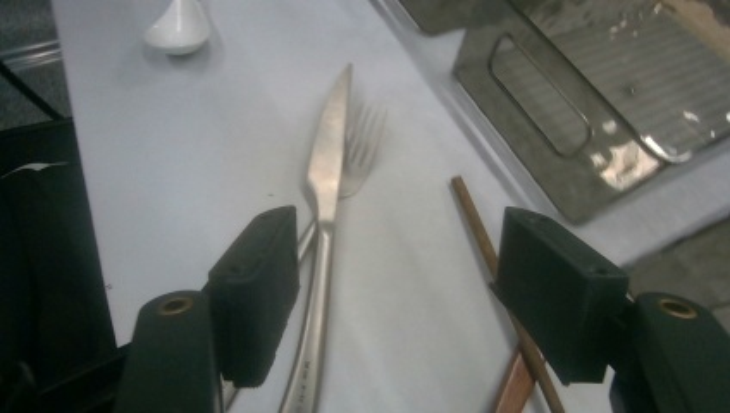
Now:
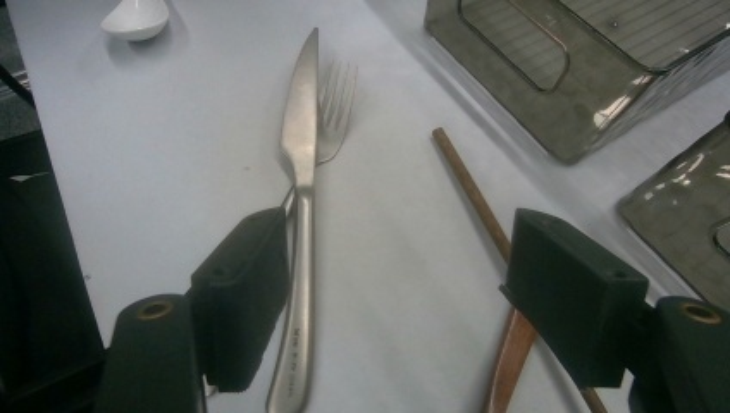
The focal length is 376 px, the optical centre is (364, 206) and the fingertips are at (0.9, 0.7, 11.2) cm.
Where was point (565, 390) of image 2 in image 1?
out of view
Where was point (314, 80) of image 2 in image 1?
[343, 114]
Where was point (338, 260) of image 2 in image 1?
[351, 297]
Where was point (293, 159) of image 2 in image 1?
[317, 192]
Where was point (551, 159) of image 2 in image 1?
[560, 215]
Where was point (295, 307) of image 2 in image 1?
[307, 339]
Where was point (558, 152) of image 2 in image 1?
[568, 212]
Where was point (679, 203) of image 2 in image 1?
[678, 279]
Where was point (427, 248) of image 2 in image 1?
[436, 294]
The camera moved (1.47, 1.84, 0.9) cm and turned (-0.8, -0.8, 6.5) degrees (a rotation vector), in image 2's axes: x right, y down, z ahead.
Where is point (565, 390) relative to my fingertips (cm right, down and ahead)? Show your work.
Same point in image 1: out of view, so can't triangulate
Estimated depth ≈ 17.2 cm
Right of the camera = (x − centre x) × depth ÷ focal length = (565 − 364) × 17.2 ÷ 376 = 9.2 cm
Down from the camera = (y − centre y) × depth ÷ focal length = (390 − 206) × 17.2 ÷ 376 = 8.4 cm
Offset = (right, down, depth) − fingertips = (9.2, 8.4, 17.2) − (0.9, 0.7, 11.2) = (8.3, 7.7, 6.0) cm
If I closed now, would that point be between the fingertips? no
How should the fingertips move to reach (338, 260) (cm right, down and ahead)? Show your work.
Same point in image 1: (351, 297)
Lens distortion: small
Without the rotation = (351, 297) rotated by (0.8, 0.8, -6.5) degrees = (366, 292)
Shift in y = 292 − 260 = 32 px
Pixels from centre = 292 − 206 = 86 px
Depth = (focal length × move down − pixels from centre × move ahead) ÷ shift = (376 × 1.84 − 86 × 0.9) ÷ 32 = (691.84 − 77.4) ÷ 32 = 614.44 ÷ 32 = 19.2 cm
Right of the camera = (x − centre x) × depth ÷ focal length = (338 − 364) × 19.2 ÷ 376 = -1.3 cm
Down from the camera = (y − centre y) × depth ÷ focal length = (260 − 206) × 19.2 ÷ 376 = 2.8 cm
Offset = (right, down, depth) − fingertips = (-1.3, 2.8, 19.2) − (0.9, 0.7, 11.2) = (-2.2, 2.1, 8.0) cm
If I closed now, would that point be between the fingertips? no
